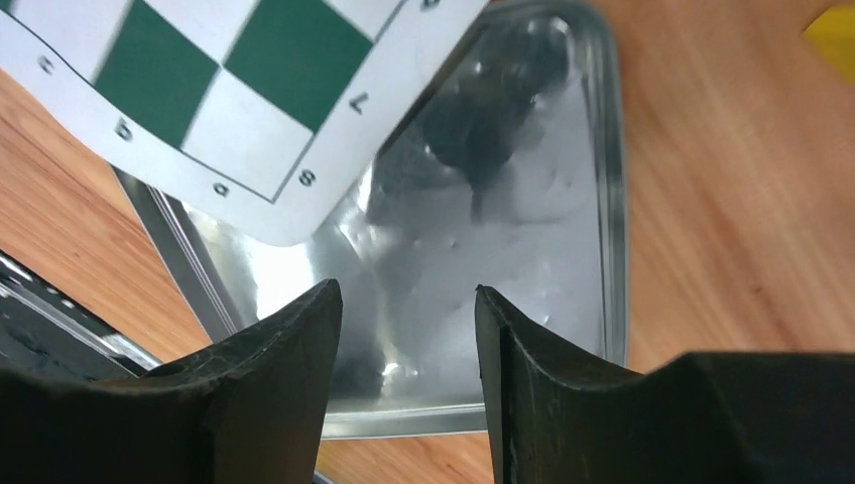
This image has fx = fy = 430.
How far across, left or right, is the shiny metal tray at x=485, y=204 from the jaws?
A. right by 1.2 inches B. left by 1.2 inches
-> A. right by 1.2 inches
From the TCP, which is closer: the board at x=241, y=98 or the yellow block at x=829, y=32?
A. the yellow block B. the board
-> B. the board
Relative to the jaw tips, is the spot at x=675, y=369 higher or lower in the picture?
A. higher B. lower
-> B. lower
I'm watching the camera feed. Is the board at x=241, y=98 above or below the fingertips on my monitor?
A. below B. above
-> B. above
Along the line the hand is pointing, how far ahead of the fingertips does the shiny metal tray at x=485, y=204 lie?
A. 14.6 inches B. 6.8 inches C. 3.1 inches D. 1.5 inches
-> D. 1.5 inches
